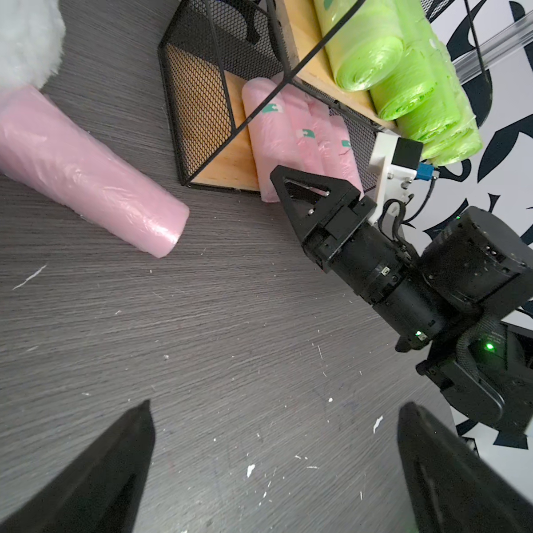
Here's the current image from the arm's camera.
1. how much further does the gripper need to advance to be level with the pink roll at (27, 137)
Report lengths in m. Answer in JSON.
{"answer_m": 0.134}
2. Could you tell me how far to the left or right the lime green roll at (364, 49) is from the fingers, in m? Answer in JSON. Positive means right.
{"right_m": 0.066}
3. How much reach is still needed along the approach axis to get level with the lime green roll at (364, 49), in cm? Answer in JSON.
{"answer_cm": 18.3}
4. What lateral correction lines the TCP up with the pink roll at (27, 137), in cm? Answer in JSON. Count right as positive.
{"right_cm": -15.1}
